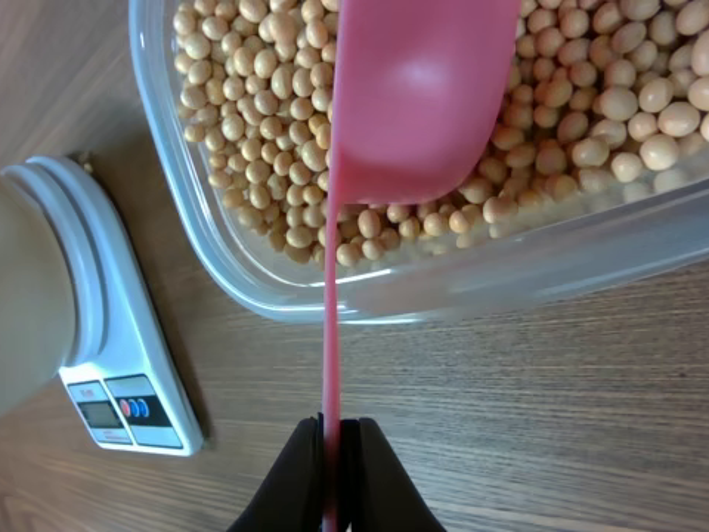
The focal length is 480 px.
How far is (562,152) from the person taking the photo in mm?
110

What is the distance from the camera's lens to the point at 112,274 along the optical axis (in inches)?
11.23

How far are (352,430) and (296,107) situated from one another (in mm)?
79

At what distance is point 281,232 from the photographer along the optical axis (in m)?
0.13

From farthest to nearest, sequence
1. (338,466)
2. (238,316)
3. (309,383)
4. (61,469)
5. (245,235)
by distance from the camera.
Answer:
(61,469)
(238,316)
(309,383)
(245,235)
(338,466)

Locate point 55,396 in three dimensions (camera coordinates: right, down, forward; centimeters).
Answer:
(-30.1, 13.2, 46.9)

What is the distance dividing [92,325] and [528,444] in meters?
0.25

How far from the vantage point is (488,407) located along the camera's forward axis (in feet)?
0.59

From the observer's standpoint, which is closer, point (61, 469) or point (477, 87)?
point (477, 87)

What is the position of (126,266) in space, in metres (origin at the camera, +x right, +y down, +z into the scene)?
(-0.140, 0.000, 0.289)

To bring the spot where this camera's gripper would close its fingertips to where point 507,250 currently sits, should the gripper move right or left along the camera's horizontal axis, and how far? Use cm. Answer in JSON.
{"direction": "right", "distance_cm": 3.2}

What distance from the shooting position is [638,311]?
14.2 centimetres

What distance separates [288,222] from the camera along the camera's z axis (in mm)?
129

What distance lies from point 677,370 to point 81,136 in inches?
13.62

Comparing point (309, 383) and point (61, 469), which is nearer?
point (309, 383)

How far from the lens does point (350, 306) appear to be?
0.370ft

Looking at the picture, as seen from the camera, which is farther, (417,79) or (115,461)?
(115,461)

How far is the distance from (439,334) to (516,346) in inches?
1.15

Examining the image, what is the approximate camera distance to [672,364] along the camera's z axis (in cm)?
14.1

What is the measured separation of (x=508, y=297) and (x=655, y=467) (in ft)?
0.34

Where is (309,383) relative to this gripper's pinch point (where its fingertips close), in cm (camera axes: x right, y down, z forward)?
(-1.9, 2.3, 14.1)

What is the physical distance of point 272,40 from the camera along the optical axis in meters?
0.12

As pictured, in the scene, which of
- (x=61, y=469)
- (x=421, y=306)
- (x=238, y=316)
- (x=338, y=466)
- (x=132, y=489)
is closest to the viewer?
(x=338, y=466)

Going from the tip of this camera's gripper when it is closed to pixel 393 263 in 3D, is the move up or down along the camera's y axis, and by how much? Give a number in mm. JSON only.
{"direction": "up", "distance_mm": 35}

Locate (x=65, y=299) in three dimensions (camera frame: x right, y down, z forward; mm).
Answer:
(-170, 20, 274)

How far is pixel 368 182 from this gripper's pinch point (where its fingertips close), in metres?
0.05

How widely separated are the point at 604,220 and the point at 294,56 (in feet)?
0.27
